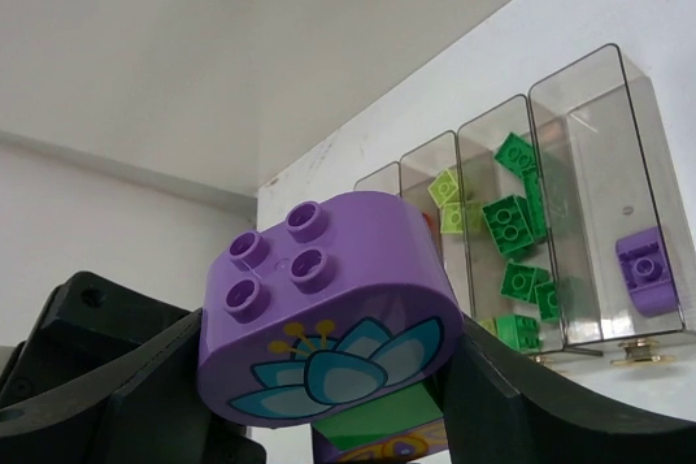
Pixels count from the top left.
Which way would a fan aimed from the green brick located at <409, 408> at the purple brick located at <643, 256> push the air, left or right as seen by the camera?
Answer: Right.
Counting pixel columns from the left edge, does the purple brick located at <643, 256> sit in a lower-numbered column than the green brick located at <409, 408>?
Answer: No.
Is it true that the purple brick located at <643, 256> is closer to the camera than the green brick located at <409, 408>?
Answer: No.
